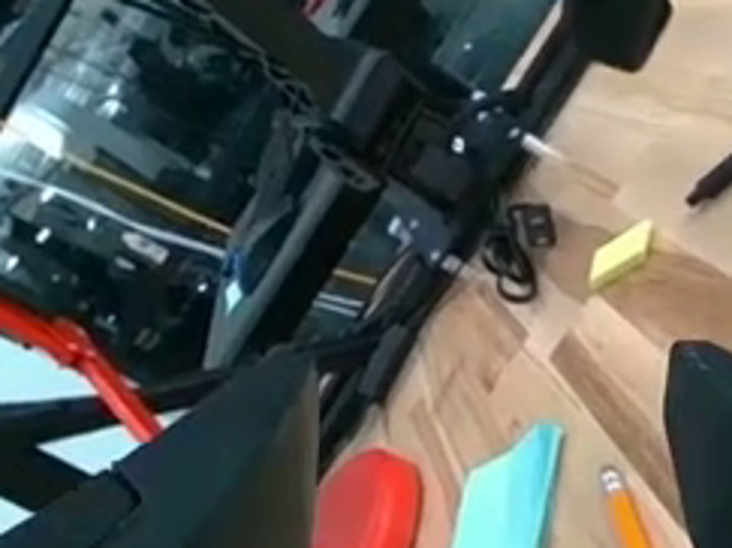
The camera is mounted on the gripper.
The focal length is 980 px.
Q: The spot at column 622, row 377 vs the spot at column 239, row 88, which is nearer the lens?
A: the spot at column 622, row 377
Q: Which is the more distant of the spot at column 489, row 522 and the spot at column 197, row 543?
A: the spot at column 489, row 522
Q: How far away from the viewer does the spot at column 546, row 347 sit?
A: 53.1 centimetres
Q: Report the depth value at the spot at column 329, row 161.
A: 70.8 centimetres
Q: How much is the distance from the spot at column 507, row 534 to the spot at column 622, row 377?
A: 9.0 centimetres
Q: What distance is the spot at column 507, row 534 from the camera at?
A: 45.9 centimetres
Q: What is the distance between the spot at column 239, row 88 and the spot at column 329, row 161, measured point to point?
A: 288.5 centimetres
